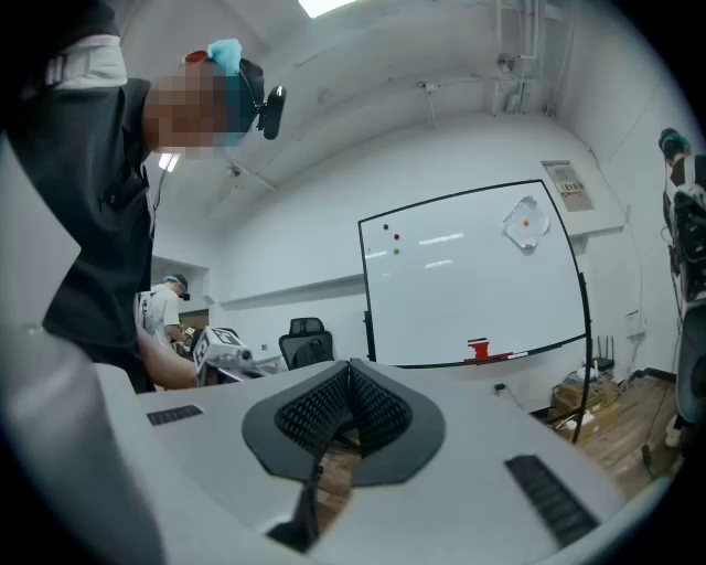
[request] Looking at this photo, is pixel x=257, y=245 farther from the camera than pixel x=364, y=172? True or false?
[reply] True.
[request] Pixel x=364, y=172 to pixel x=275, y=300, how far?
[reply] Looks like 6.1 feet.
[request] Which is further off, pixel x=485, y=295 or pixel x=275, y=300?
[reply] pixel x=275, y=300
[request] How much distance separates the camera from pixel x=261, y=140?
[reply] I'd estimate 4.9 feet.
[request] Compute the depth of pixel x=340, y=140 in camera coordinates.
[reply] 5.5 feet.
